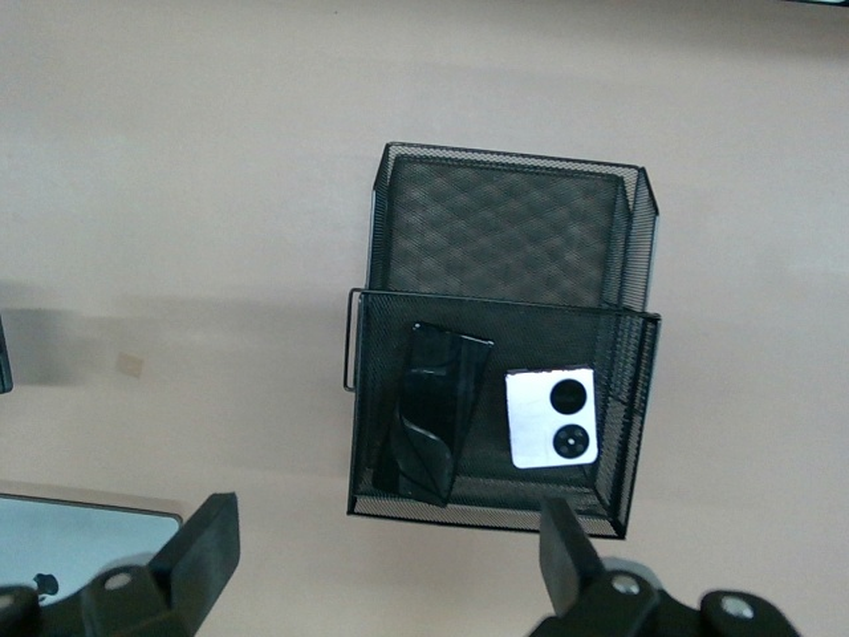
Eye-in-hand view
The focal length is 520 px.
Along the viewing direction, how far away is the long black phone at pixel (430,412)? Answer: I'd estimate 44.8 cm.
aim check on the long black phone at pixel (430,412), tolerance 4 cm Answer: No.
Robot, how far forward along the gripper's pointing direction is the lavender phone at pixel (551,418) from your fingertips? Answer: 27.3 cm.
Is the lavender phone at pixel (551,418) left or right of the gripper, and by how much? Answer: 12.0 cm to the right, approximately.
